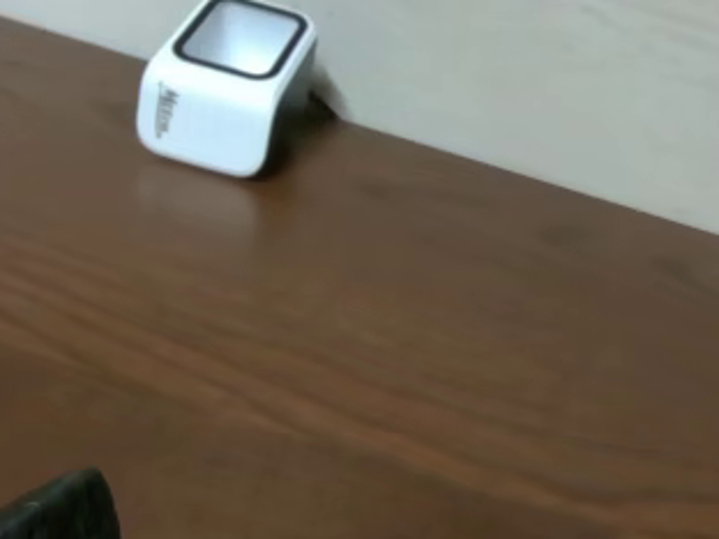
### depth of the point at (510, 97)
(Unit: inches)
22.8 inches from the camera.

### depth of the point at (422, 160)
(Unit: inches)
23.4 inches from the camera.

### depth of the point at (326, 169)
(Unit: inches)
21.6 inches from the camera.

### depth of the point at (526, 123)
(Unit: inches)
23.0 inches from the camera.

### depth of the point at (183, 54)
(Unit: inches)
20.0 inches from the camera.

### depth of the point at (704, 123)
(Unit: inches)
21.2 inches from the camera.

